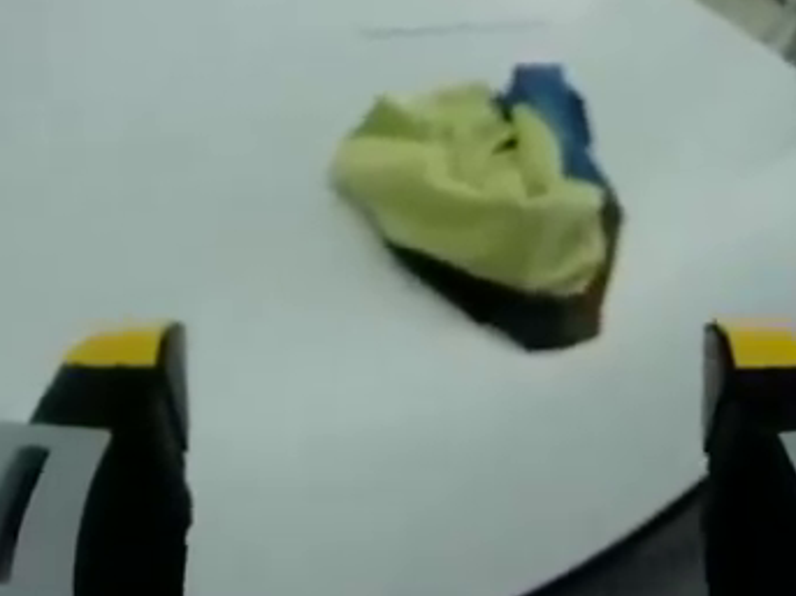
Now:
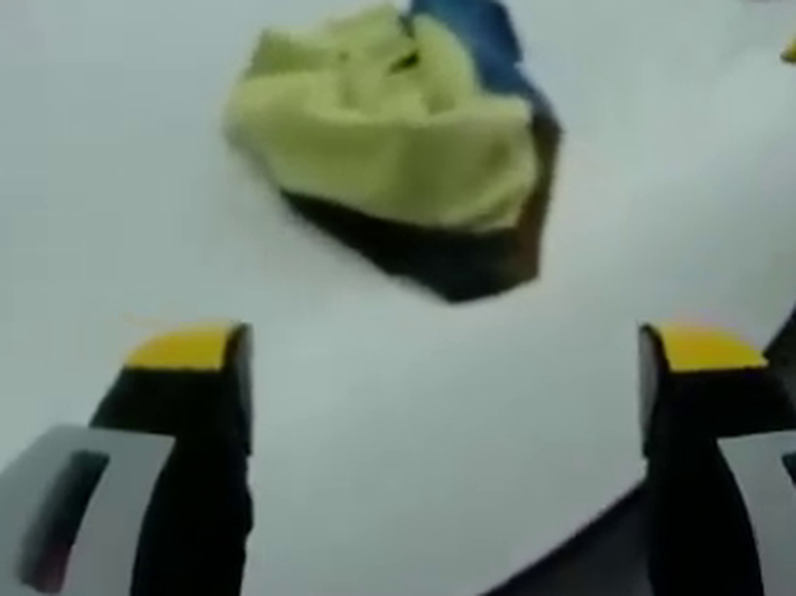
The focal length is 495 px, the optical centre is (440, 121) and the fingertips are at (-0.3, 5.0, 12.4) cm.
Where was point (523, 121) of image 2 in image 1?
[596, 207]
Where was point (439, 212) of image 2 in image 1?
[527, 277]
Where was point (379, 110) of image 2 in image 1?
[484, 186]
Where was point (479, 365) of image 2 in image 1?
[546, 402]
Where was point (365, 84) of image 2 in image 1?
[473, 162]
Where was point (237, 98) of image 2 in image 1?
[346, 154]
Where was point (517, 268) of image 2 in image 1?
[582, 326]
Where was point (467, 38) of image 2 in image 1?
[556, 128]
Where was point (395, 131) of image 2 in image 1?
[499, 208]
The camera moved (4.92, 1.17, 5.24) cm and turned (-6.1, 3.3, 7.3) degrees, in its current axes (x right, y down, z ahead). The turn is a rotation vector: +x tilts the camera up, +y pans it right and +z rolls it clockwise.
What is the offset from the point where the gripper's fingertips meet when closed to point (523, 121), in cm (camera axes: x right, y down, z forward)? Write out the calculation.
Match in image 1: (596, 207)
Lens distortion: too large to triangulate
Depth: about 31.8 cm
Right of the camera = (x - centre x) * depth / focal length = (523 - 440) * 31.8 / 495 = 5.3 cm
Down from the camera = (y - centre y) * depth / focal length = (121 - 121) * 31.8 / 495 = 0.0 cm
Offset = (right, down, depth) - fingertips = (5.3, 0.0, 31.8) - (-0.3, 5.0, 12.4) = (5.6, -5.0, 19.4) cm
Would closing now pinch that exact spot? no
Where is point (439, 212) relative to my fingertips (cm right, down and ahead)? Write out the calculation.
Match in image 1: (527, 277)
Lens distortion: too large to triangulate
Depth: about 26.6 cm
Right of the camera = (x - centre x) * depth / focal length = (439 - 440) * 26.6 / 495 = -0.1 cm
Down from the camera = (y - centre y) * depth / focal length = (212 - 121) * 26.6 / 495 = 4.9 cm
Offset = (right, down, depth) - fingertips = (-0.1, 4.9, 26.6) - (-0.3, 5.0, 12.4) = (0.2, -0.1, 14.2) cm
Would closing now pinch that exact spot? no
